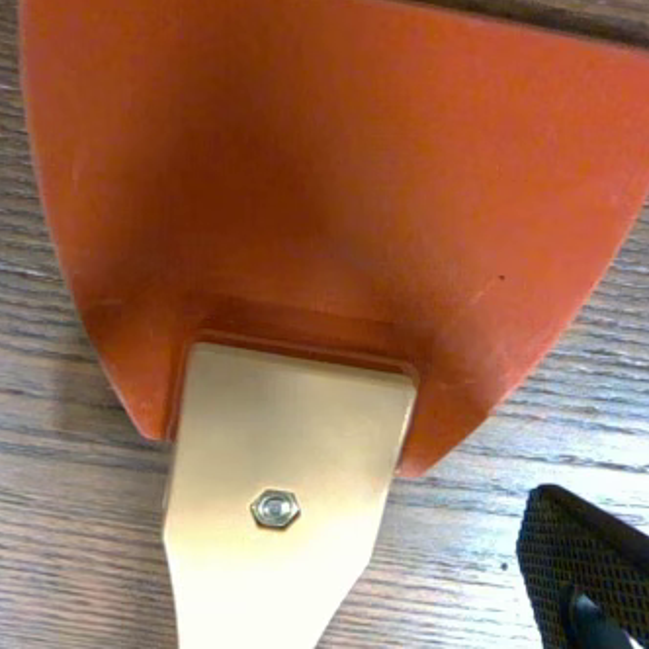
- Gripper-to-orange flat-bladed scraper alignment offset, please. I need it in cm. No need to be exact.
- Right 2cm, then up 5cm.
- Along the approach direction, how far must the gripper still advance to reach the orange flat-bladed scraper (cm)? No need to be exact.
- 2cm.
